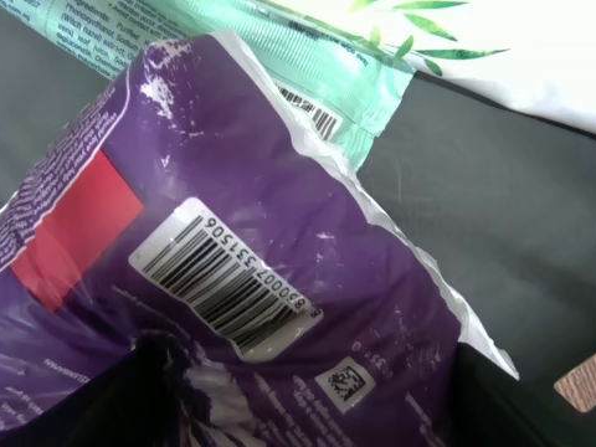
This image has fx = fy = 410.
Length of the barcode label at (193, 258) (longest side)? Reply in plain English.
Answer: At full length, the barcode label at (193, 258) measures close to 3.1cm.
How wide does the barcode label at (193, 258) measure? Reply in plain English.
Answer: The true width of the barcode label at (193, 258) is 1.5cm.
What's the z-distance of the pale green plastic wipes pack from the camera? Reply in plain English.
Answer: The scene depth at the pale green plastic wipes pack is 12.5cm.
